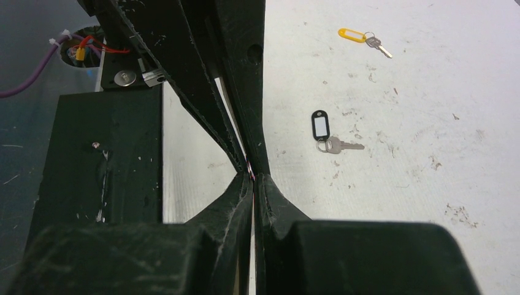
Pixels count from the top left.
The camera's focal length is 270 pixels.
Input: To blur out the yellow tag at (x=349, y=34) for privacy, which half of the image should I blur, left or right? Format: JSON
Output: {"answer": "right"}
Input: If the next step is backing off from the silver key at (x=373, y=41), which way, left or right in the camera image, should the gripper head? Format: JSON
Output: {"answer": "left"}
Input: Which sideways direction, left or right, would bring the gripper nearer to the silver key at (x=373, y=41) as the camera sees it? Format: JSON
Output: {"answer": "right"}
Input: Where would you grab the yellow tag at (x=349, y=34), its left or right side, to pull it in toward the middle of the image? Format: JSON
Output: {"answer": "left"}
